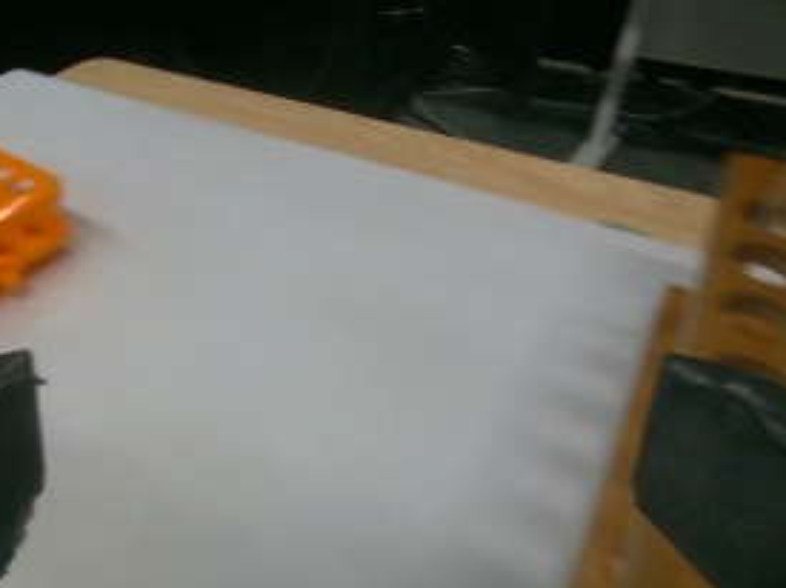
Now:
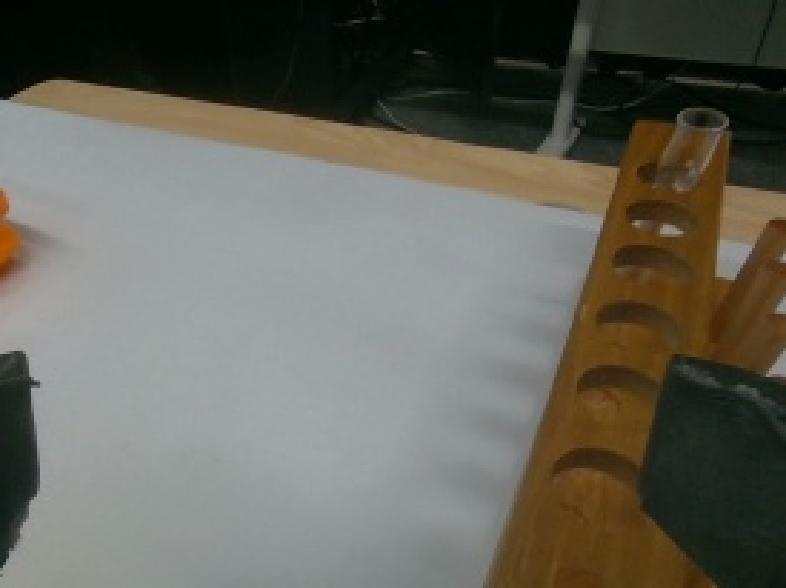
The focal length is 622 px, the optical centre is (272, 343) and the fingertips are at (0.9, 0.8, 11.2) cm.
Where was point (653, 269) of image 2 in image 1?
[758, 318]
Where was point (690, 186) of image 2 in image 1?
out of view
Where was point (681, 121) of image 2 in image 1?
out of view
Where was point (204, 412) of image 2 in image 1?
[254, 422]
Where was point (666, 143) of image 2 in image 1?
[771, 182]
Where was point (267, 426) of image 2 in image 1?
[320, 442]
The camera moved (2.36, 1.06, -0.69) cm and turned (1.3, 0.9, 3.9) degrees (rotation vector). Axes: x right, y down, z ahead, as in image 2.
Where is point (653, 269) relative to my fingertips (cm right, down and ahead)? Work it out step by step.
In image 1: (758, 318)
Lens distortion: small
With the camera's turn undone = (758, 318) rotated by (-1.3, -0.9, -3.9) degrees = (740, 300)
Parallax in x = 740 - 653 = 87 px
Pixels from centre = 740 - 272 = 468 px
Depth = (focal length * move right - pixels from centre * move ahead) / parallax = (622 * 2.36 - 468 * (-0.69)) / 87 = (1467.92 - (-322.92)) / 87 = 1790.84 / 87 = 20.6 cm
Right of the camera = (x - centre x) * depth / focal length = (653 - 272) * 20.6 / 622 = 12.6 cm
Down from the camera = (y - centre y) * depth / focal length = (269 - 343) * 20.6 / 622 = -2.5 cm
Offset = (right, down, depth) - fingertips = (12.6, -2.5, 20.6) - (0.9, 0.8, 11.2) = (11.7, -3.3, 9.4) cm
Would the fingertips close on that exact spot? no
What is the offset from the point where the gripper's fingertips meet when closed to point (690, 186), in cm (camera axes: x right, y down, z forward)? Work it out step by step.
In image 1: out of view, so can't triangulate
Depth ~ 22.1 cm
Right of the camera = (x - centre x) * depth / focal length = (690 - 272) * 22.1 / 622 = 14.9 cm
Down from the camera = (y - centre y) * depth / focal length = (186 - 343) * 22.1 / 622 = -5.6 cm
Offset = (right, down, depth) - fingertips = (14.9, -5.6, 22.1) - (0.9, 0.8, 11.2) = (14.0, -6.4, 10.9) cm
Would the fingertips close on that exact spot? no
